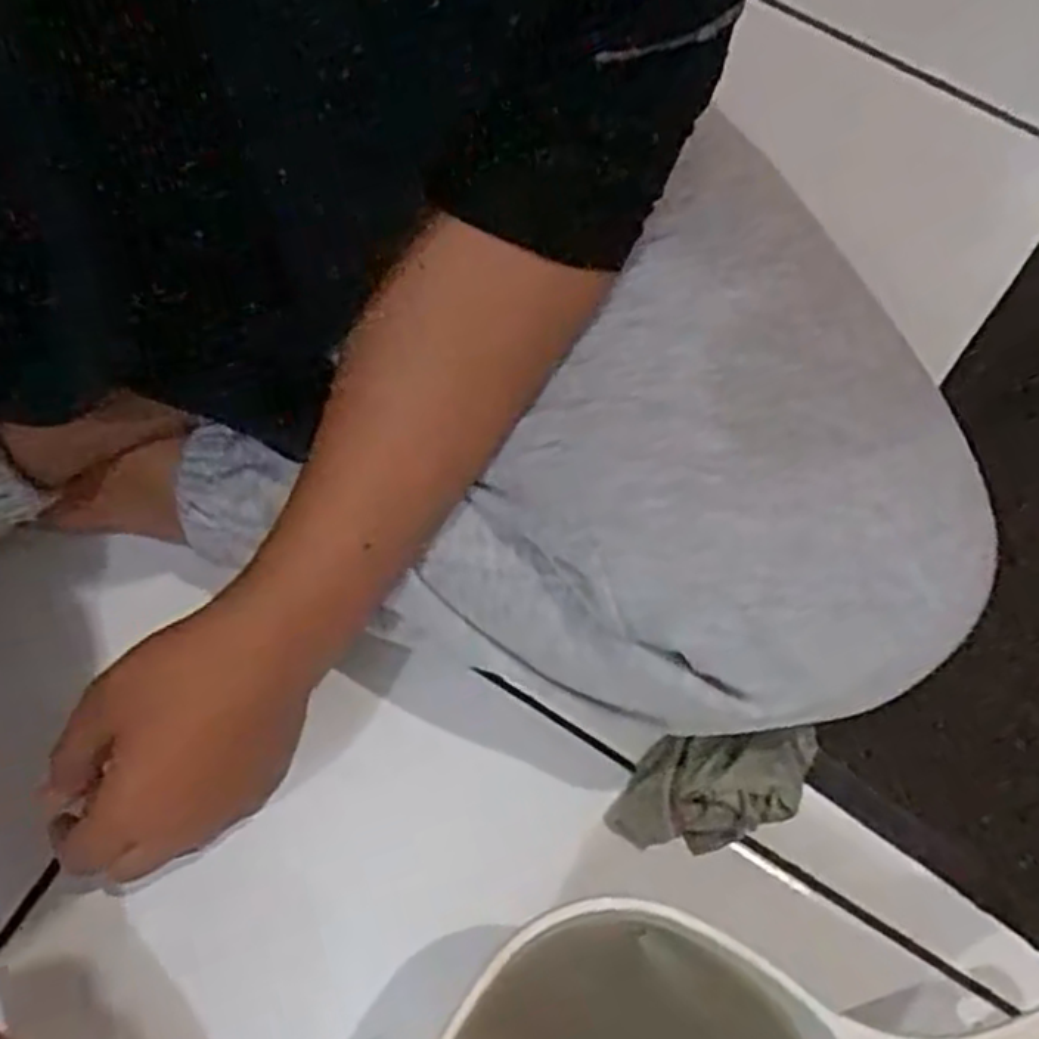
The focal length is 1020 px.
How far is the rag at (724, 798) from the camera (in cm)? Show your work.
Edges: (610, 806), (803, 794)
Actual span ≈ 8.3 cm
Span in the image = √((803 − 610)² + (806 − 794)²) = 193 px
Depth = focal length × actual span / span in the image = 1020 × 8.3 / 193 = 43.9 cm
